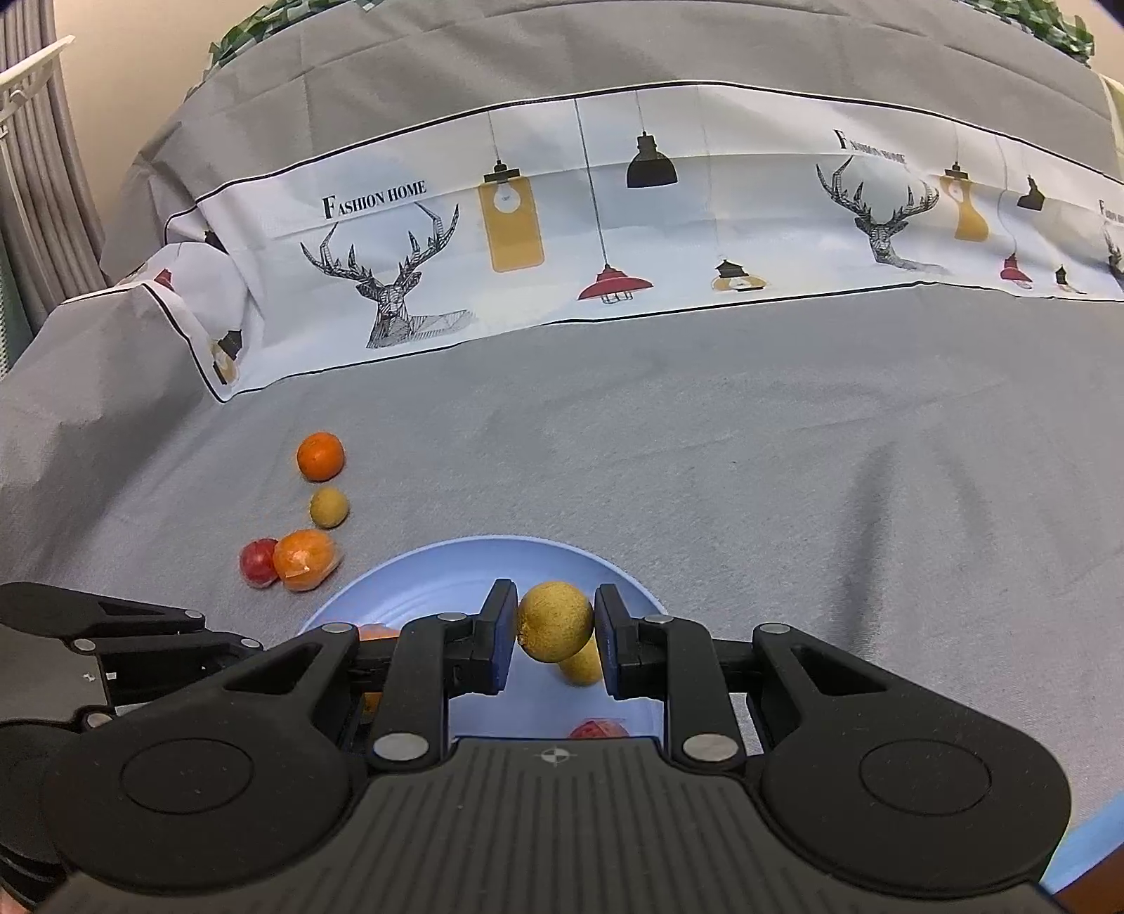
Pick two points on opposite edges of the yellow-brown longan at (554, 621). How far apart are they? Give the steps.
Physical size ~ 2.2 cm
Endpoints: (553, 663), (557, 580)
Size in the image = sqrt((557 - 553)**2 + (663 - 580)**2) = 83 px
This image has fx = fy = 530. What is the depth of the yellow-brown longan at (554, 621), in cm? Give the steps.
Distance = focal length * physical size / size in the image = 530 * 2.2 / 83 = 14.0 cm
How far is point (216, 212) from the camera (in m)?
0.500
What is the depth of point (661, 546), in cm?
28.8
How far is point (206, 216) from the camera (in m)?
0.502
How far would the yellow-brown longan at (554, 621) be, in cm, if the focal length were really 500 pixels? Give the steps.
Distance = focal length * physical size / size in the image = 500 * 2.2 / 83 = 13.3 cm
